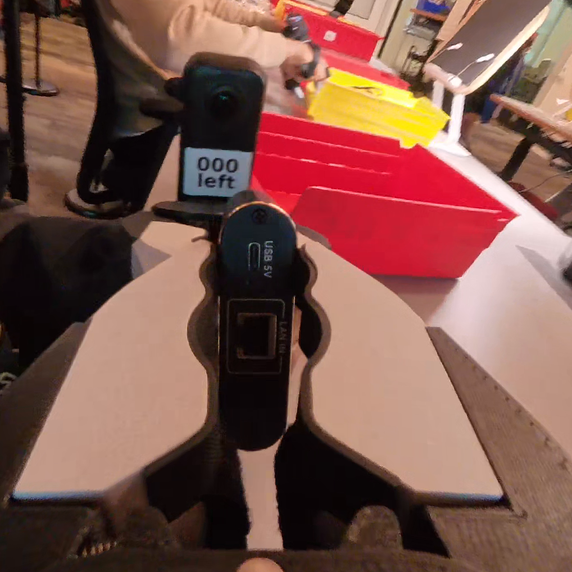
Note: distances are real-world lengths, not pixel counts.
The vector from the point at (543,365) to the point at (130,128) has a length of 95.8 cm.
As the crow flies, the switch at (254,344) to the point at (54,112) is 290.7 cm.
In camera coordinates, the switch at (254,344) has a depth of 13.2 cm.
